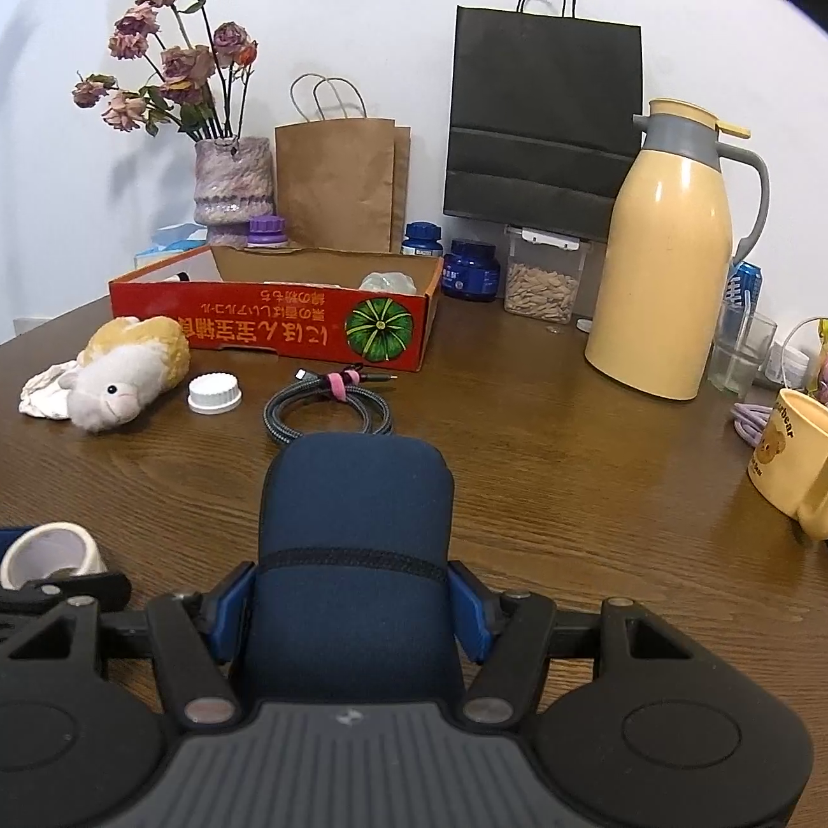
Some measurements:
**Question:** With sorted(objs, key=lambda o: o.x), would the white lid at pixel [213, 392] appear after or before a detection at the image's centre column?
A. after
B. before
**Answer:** B

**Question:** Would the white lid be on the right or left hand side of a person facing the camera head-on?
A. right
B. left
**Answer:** A

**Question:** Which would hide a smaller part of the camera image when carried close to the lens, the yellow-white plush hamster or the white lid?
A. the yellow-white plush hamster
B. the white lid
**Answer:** B

